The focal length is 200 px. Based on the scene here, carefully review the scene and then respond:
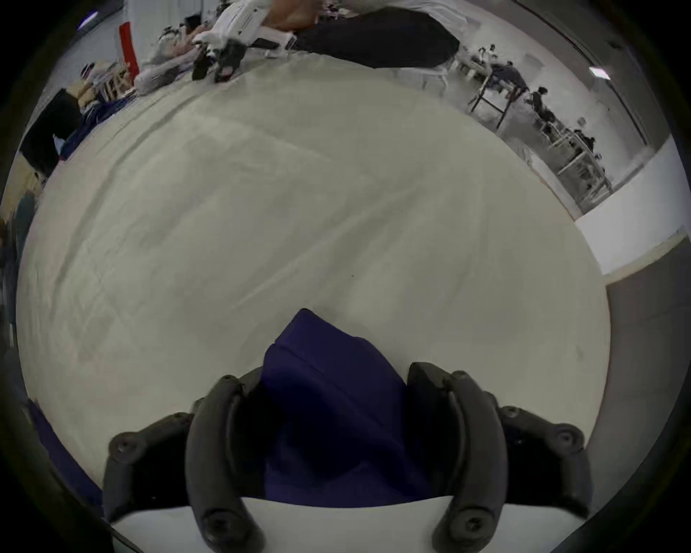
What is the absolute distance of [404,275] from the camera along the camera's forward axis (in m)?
0.115

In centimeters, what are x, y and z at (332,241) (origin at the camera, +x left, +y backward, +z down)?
(0.8, -11.5, -2.0)

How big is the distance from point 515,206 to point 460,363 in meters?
0.188

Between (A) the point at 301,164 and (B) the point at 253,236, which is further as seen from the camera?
(A) the point at 301,164

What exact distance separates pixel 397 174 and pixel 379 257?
75mm

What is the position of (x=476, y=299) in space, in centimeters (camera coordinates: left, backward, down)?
(-8.7, -11.8, 1.5)

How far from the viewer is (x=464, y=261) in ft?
0.413

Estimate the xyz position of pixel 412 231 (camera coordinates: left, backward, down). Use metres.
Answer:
(-0.044, -0.126, -0.029)

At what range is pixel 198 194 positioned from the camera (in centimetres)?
11.2

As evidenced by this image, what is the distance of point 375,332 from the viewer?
102 millimetres

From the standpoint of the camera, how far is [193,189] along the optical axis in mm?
113

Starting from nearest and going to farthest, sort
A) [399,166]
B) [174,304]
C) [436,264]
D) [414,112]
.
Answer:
1. [174,304]
2. [436,264]
3. [399,166]
4. [414,112]

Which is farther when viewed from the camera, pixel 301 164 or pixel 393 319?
pixel 301 164

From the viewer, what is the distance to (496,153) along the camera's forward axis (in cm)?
20.5

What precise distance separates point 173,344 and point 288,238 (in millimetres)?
91

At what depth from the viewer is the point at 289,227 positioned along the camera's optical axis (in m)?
0.114

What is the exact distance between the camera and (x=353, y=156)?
5.57 inches

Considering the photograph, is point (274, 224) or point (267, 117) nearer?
point (274, 224)

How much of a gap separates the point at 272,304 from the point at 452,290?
4.17 inches

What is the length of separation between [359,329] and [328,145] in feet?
0.459

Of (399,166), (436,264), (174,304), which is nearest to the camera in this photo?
(174,304)

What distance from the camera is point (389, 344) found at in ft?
0.333
